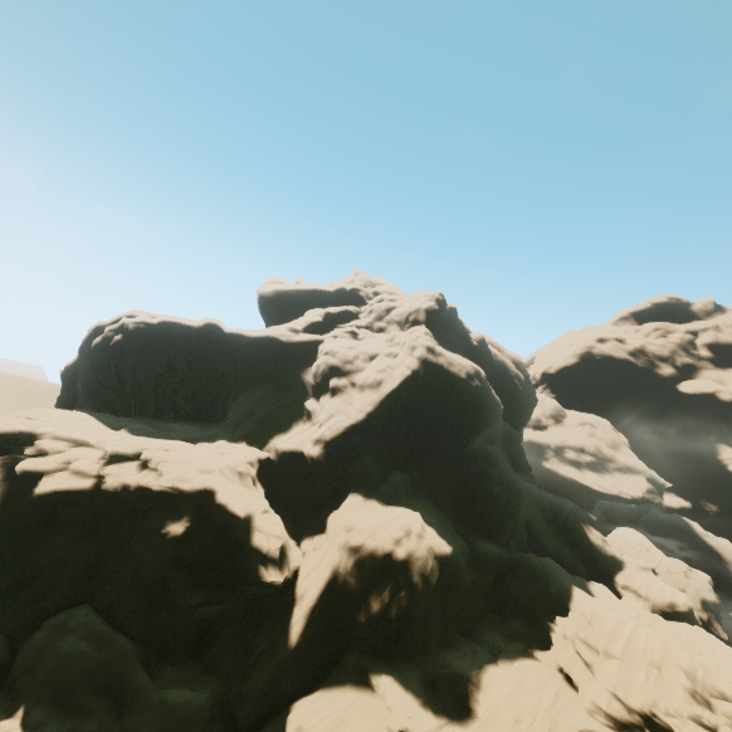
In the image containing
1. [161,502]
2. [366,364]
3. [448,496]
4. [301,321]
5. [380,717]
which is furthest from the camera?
[301,321]

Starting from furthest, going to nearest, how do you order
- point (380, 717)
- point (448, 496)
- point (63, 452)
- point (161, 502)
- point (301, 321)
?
point (301, 321) → point (448, 496) → point (63, 452) → point (161, 502) → point (380, 717)

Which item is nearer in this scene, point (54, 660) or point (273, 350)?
point (54, 660)

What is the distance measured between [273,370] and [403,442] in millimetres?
17526

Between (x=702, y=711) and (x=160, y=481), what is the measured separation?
33.6 meters

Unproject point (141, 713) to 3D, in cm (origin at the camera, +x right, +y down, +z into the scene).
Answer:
(-1148, 1785, 2106)

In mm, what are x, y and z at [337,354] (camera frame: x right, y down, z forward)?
(-3175, -1306, 45981)

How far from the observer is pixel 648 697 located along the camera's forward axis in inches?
840

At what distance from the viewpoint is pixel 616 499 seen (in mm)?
76313

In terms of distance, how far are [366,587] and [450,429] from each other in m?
18.5

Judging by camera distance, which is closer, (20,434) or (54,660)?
(54,660)

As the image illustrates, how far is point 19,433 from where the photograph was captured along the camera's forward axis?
3009cm

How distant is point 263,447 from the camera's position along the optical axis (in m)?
37.2

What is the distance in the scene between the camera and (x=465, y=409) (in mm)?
42108

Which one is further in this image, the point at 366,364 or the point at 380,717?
the point at 366,364

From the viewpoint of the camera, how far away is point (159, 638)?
25391 mm

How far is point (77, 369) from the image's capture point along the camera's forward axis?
51324 mm

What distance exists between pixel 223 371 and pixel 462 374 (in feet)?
91.6

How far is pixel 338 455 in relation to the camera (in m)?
35.6

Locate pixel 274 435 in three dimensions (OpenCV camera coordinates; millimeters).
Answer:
(-8529, 6609, 38143)

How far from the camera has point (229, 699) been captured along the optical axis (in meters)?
23.6

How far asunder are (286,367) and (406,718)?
3422 cm

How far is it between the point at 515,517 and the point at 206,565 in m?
28.1
